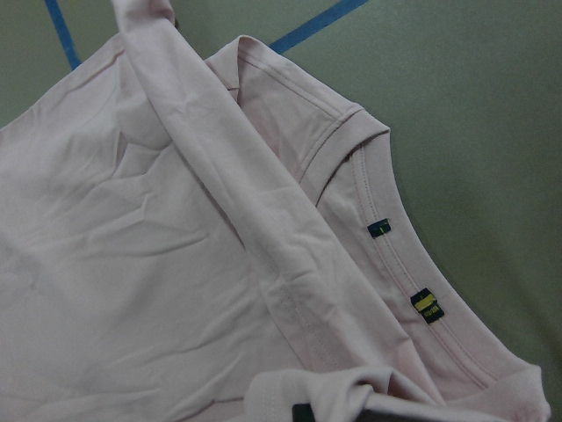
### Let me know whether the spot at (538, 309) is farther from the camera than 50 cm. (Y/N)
N

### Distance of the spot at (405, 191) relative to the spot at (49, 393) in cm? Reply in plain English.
The real-world distance between the spot at (49, 393) and the spot at (405, 191) is approximately 28.2 cm.

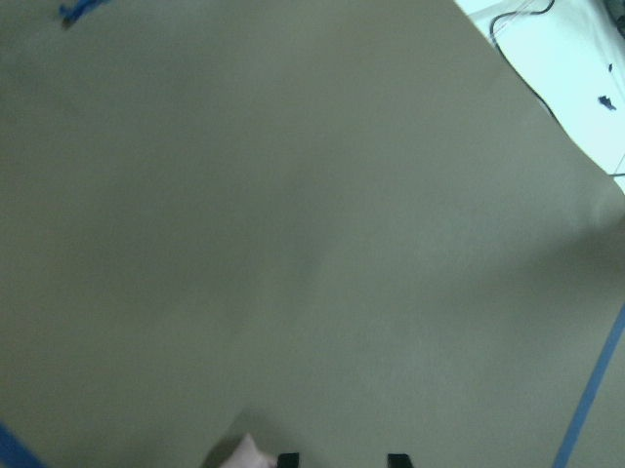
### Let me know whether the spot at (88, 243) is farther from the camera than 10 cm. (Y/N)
Y

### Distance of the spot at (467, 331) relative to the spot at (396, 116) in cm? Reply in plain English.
The real-world distance between the spot at (396, 116) and the spot at (467, 331) is approximately 15.3 cm.

